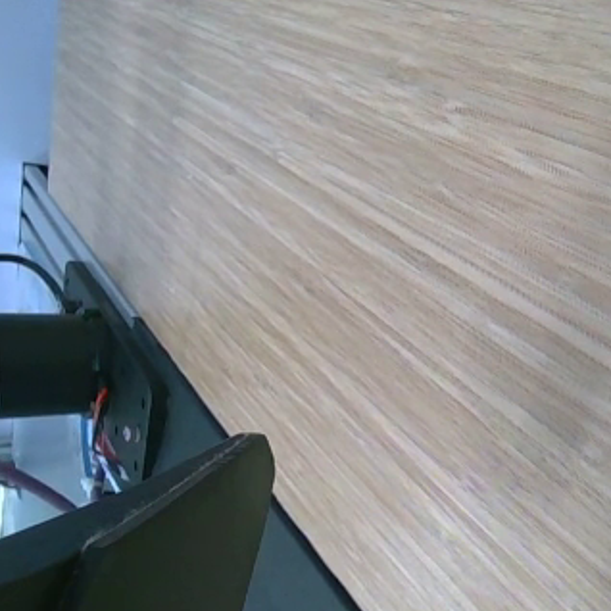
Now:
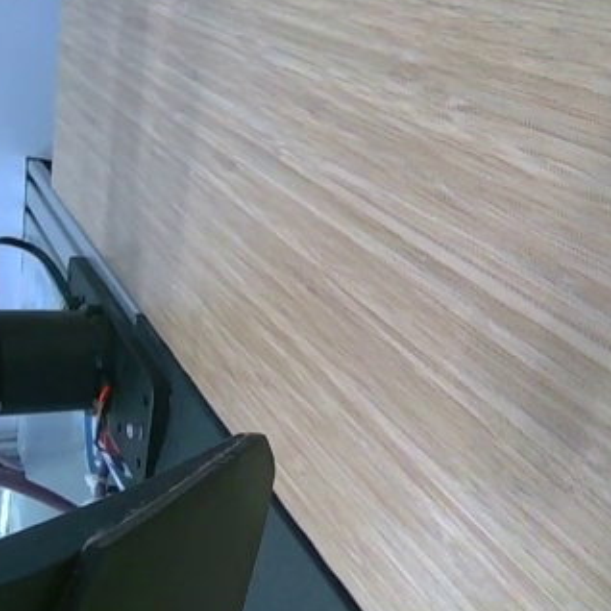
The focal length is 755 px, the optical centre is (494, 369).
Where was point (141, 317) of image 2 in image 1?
[138, 321]
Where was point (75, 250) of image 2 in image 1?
[72, 255]
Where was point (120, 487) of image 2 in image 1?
[116, 489]
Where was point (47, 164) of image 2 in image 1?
[43, 169]
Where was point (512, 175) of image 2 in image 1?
[509, 176]
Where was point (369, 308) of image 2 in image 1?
[368, 308]
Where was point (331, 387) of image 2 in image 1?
[329, 387]
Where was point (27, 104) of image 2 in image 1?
[24, 110]
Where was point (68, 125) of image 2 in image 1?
[65, 131]
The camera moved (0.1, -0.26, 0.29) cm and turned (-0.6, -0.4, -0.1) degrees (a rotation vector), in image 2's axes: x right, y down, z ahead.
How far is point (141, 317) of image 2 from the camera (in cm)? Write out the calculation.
Same point in image 1: (138, 321)
Lens distortion: small
Corrected for the turn = (138, 321) rotated by (0.6, 0.4, 0.1) degrees = (144, 313)
Parallax in y = 313 - 317 = -4 px, too small to triangulate
Depth by eye ≈ 44.0 cm
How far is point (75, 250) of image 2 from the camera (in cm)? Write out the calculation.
Same point in image 1: (72, 255)
Lens distortion: small
Corrected for the turn = (72, 255) rotated by (0.6, 0.4, 0.1) degrees = (78, 247)
Parallax in x = 78 - 75 = 3 px, too small to triangulate
Depth by eye ≈ 54.8 cm
